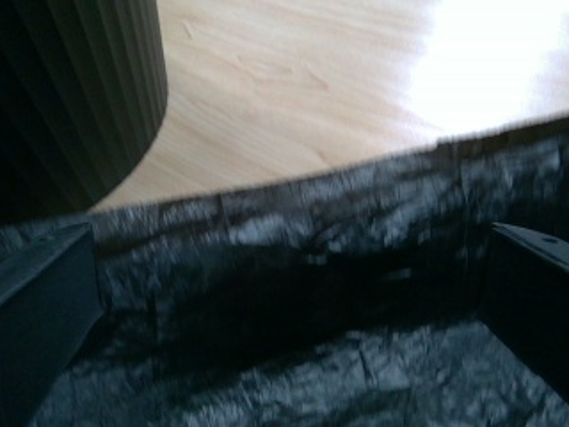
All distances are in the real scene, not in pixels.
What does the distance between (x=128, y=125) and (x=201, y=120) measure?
0.163 feet

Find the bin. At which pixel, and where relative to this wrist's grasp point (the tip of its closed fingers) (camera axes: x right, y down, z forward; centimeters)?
[27,107], offset (-8.9, -4.3, 1.4)

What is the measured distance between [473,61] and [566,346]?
23.5cm

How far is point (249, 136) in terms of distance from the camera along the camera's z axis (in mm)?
214

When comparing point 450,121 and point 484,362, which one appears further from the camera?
point 450,121

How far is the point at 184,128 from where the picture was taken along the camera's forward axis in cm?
21.3

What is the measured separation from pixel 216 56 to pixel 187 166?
0.091 metres

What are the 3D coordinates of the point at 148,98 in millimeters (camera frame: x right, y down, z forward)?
(-68, -57, 187)

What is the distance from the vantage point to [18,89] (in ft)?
0.397

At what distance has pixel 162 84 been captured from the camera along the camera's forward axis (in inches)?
8.15

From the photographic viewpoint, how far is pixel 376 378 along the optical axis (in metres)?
0.154

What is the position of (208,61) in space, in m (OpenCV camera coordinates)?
(-0.049, -0.098, 0.244)

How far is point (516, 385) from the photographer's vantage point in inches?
6.10

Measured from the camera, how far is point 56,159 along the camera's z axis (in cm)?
14.9

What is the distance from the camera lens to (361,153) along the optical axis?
8.40 inches

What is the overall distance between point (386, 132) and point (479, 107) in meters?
0.063

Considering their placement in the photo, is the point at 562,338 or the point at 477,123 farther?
the point at 477,123

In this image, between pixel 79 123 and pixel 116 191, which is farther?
pixel 116 191
